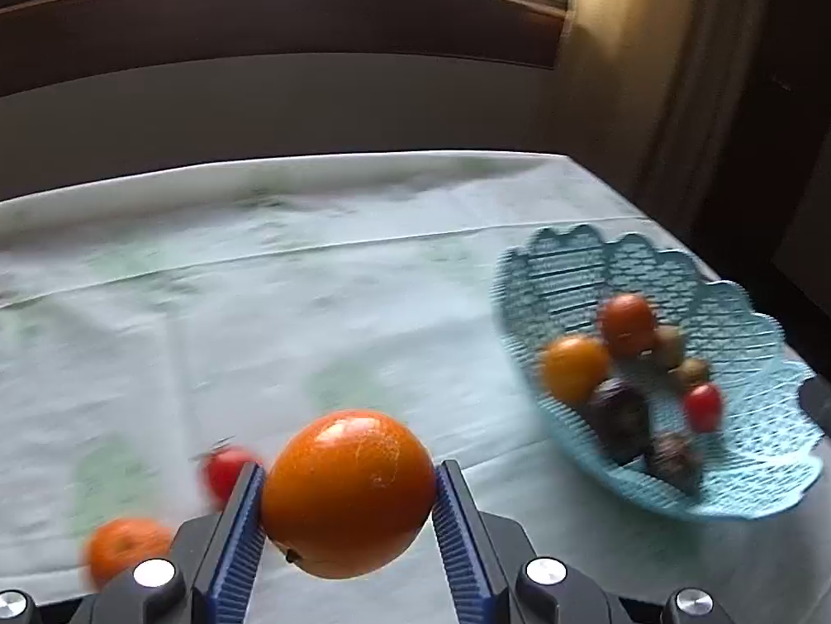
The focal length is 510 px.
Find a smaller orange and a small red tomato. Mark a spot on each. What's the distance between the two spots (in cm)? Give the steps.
Smaller orange: pixel (128, 540), depth ≈ 16.0 cm
Small red tomato: pixel (220, 469), depth ≈ 19.8 cm
Offset in the image plane ≈ 3.2 cm
Depth offset = 19.8 − 16.0 = 3.8 cm
Straight-line distance = √(offset in the image plane² + depth offset²) = √(3.2² + 3.8²) = 5.0 cm
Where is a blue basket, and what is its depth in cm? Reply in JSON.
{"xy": [550, 287], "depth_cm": 29.8}
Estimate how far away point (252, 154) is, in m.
0.682
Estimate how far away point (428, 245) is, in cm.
36.9
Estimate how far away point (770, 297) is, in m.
1.631
